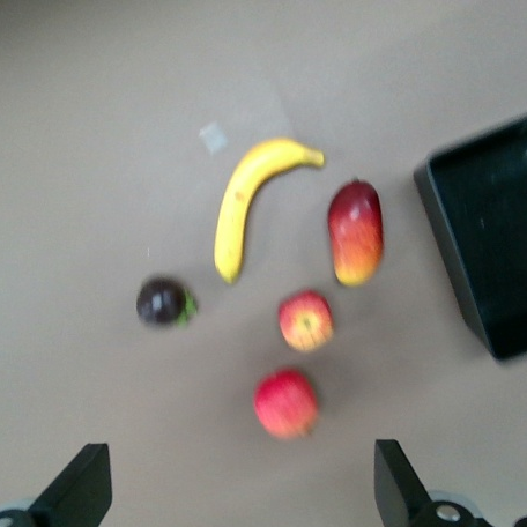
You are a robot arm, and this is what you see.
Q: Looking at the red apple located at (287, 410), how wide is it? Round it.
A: Just about 8 cm.
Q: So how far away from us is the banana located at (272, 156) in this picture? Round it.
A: Roughly 51 cm.
